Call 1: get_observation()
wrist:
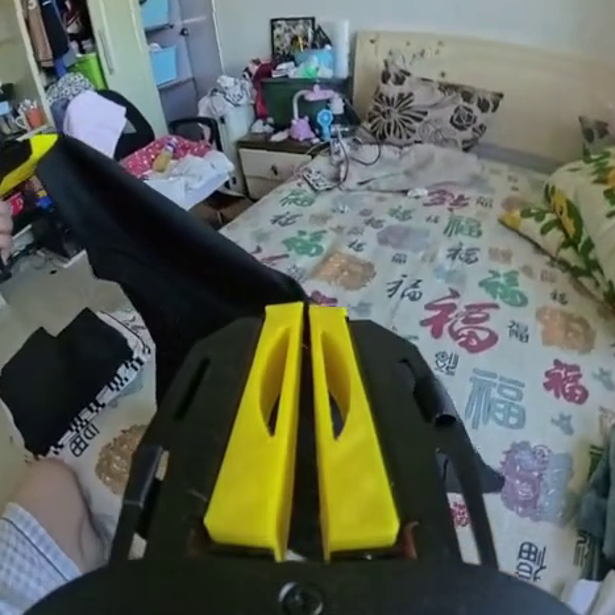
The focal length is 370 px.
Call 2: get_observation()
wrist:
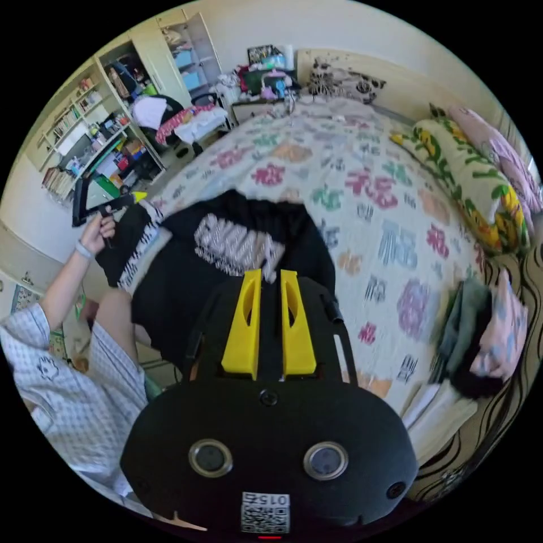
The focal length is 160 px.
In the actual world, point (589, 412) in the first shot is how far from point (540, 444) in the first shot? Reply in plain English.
The estimated distance from point (540, 444) in the first shot to point (589, 412) in the first shot is 17.9 cm.
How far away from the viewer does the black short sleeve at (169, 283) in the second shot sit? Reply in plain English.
The photo places the black short sleeve at (169, 283) in the second shot at a depth of 44.9 cm.
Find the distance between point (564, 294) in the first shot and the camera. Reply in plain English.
From where the picture was taken, point (564, 294) in the first shot is about 101.1 cm away.
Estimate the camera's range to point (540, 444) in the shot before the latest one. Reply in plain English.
By my estimate, point (540, 444) in the shot before the latest one is 67.1 cm from the camera.
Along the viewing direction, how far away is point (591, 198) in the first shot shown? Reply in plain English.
Point (591, 198) in the first shot shown lies at roughly 100.2 cm from the camera.
